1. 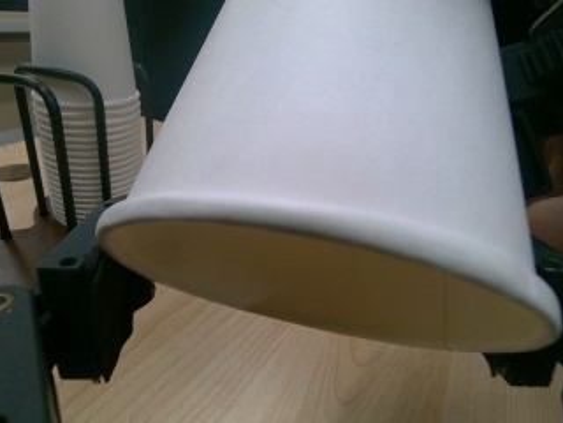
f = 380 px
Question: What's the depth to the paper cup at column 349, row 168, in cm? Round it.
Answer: 5 centimetres

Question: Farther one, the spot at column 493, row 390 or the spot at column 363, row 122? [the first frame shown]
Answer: the spot at column 493, row 390

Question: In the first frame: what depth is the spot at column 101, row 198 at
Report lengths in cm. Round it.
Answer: 27 centimetres

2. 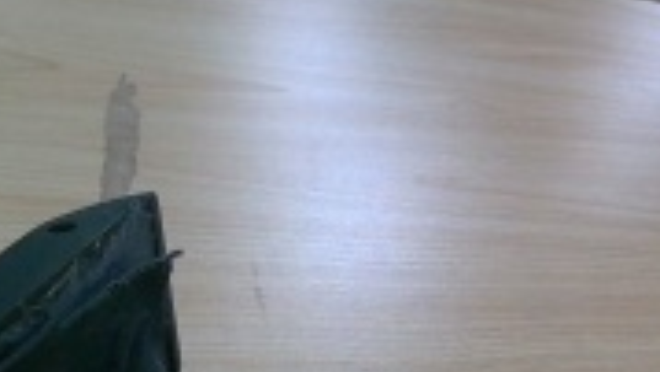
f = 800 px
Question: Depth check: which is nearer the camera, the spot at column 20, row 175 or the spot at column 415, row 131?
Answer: the spot at column 20, row 175

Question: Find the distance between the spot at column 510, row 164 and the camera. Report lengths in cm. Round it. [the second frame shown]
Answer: 28 centimetres

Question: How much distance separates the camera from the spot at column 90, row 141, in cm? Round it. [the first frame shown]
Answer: 25 centimetres

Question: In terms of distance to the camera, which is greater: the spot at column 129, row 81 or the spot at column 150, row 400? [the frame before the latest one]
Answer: the spot at column 129, row 81

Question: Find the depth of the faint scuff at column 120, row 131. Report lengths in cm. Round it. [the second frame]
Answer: 25 centimetres

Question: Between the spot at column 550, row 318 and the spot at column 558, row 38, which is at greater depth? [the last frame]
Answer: the spot at column 558, row 38

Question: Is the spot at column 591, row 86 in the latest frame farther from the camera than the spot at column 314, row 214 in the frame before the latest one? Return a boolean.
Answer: true

